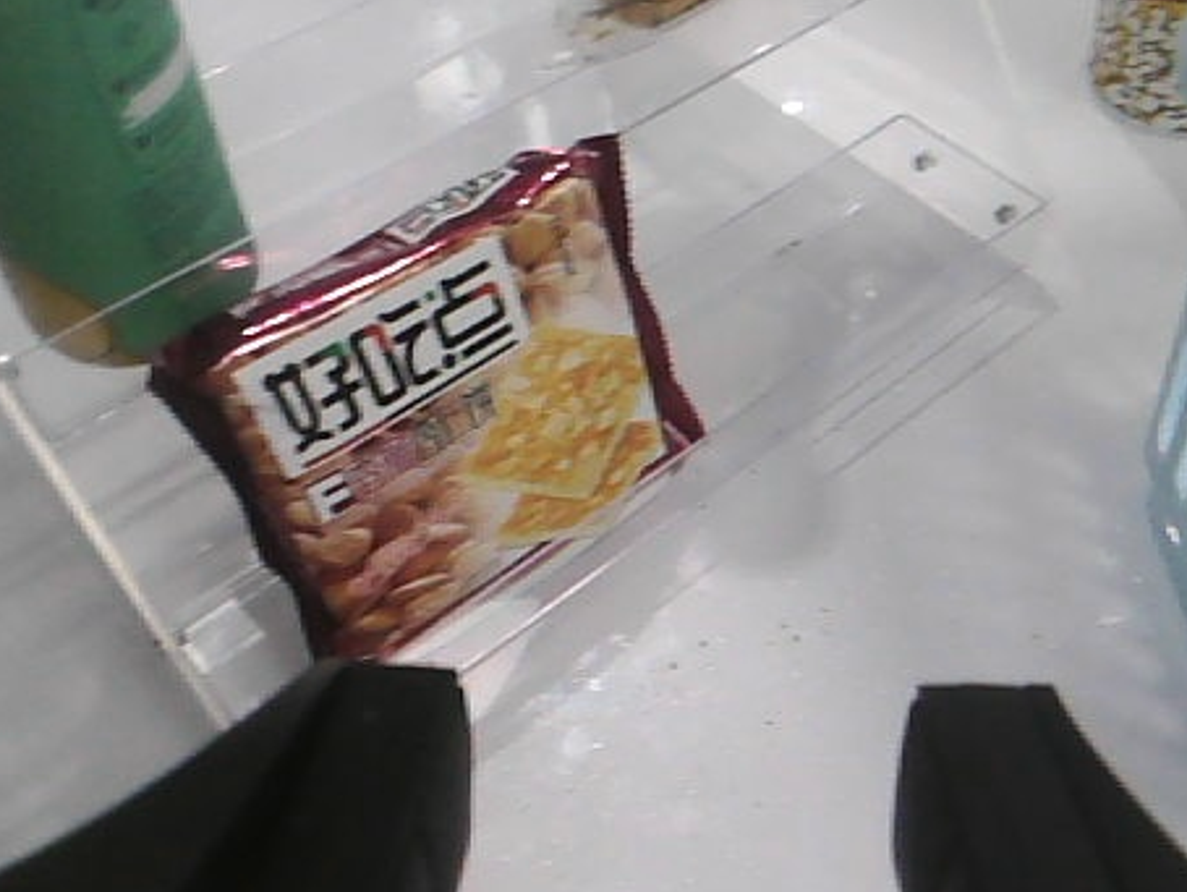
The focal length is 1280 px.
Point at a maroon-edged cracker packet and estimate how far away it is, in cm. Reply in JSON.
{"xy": [440, 406], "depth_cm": 36.2}
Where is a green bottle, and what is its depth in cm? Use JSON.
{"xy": [22, 14], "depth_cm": 27.9}
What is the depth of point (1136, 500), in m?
0.451
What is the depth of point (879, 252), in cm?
53.2
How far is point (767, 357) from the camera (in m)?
0.497
